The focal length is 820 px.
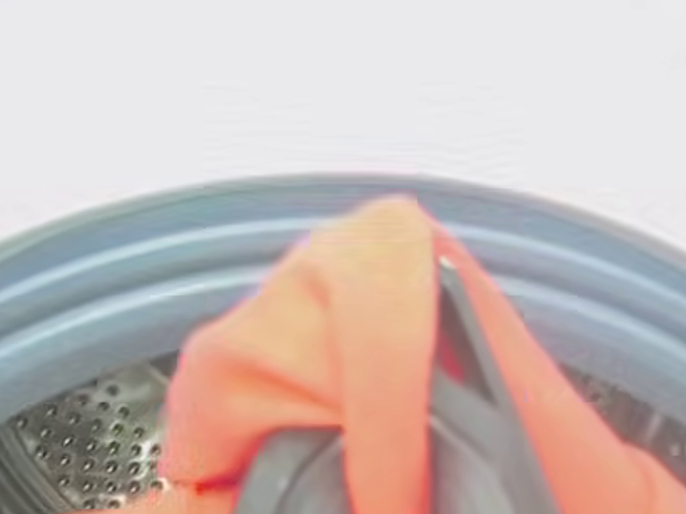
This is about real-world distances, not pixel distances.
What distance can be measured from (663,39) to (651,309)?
0.195ft

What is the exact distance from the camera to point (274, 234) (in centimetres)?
17.7

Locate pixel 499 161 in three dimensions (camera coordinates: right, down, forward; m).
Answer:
(0.033, -0.021, 0.173)

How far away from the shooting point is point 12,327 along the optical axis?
182 mm

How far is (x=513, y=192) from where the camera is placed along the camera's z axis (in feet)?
0.575

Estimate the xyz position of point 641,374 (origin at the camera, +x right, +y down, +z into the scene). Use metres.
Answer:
(0.068, 0.027, 0.184)

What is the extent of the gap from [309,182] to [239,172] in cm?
1.5

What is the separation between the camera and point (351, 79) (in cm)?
16.8

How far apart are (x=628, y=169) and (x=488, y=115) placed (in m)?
0.033

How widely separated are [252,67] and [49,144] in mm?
44

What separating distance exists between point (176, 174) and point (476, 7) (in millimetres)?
71

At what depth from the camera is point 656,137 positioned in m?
0.171

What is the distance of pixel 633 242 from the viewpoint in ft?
0.587

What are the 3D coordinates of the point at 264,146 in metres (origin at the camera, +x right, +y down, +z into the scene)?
(-0.016, -0.023, 0.173)

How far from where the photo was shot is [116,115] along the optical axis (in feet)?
0.558

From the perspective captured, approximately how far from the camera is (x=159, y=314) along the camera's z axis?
180 mm

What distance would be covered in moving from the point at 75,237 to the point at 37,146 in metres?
0.020

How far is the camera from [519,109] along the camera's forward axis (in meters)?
0.170
